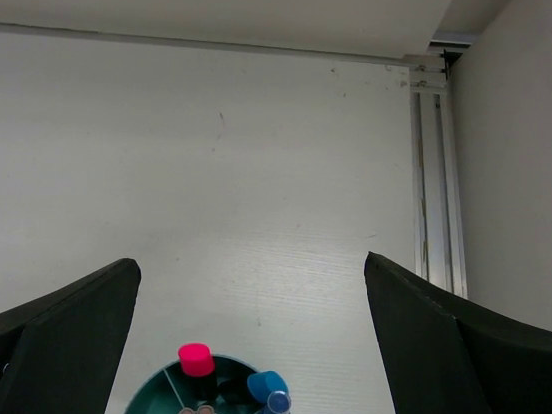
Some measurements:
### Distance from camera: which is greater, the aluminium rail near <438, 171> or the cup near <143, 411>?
I think the aluminium rail.

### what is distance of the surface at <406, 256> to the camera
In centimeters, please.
Its depth is about 48.1 centimeters.

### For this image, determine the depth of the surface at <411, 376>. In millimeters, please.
Estimated at 104 millimeters.

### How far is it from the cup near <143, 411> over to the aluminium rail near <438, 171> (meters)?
Best guess: 0.457 meters.

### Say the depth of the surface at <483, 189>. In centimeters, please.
50.4 centimeters.

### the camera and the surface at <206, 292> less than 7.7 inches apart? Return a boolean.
false

